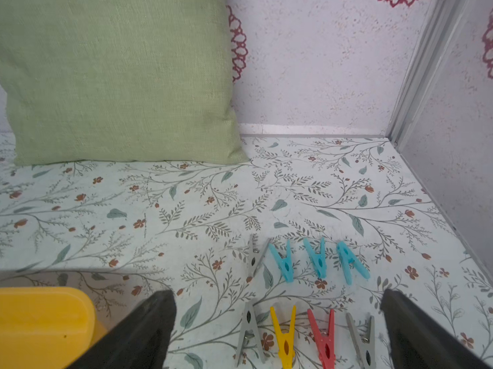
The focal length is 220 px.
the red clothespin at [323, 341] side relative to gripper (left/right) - right
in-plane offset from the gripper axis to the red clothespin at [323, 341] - right by 5 centimeters, down by 16 centimeters
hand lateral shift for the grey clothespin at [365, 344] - right by 9 centimeters
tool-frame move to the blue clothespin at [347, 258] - right by 9 centimeters, down by 14 centimeters, forward by 16 centimeters
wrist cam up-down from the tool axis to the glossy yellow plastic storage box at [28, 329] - down by 16 centimeters
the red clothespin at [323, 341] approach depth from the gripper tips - 8 centimeters
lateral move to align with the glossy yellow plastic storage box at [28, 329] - left by 27 centimeters
